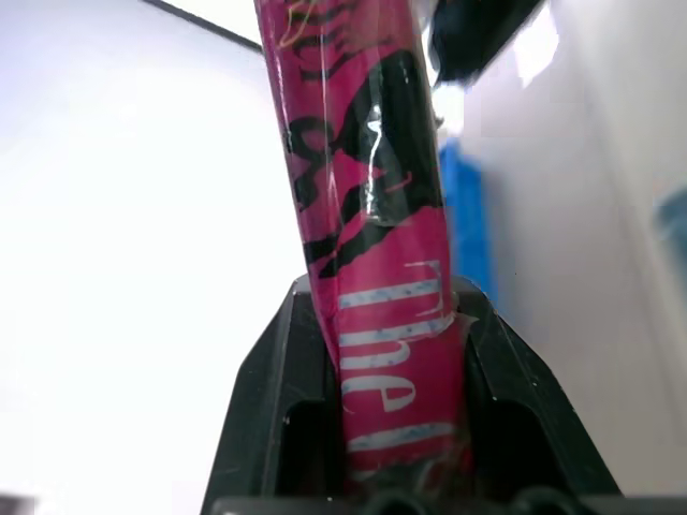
**Question:** The spot at pixel x=543, y=77 or the spot at x=370, y=268, which one's closer?
**Answer:** spot at x=370, y=268

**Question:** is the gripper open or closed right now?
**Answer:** it's closed around the thing it's holding.

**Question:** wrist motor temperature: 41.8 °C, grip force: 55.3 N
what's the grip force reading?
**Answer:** the grip force is 55.3 N.

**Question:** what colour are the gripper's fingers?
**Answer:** the gripper's fingers are black.

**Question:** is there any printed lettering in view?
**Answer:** yes, there is

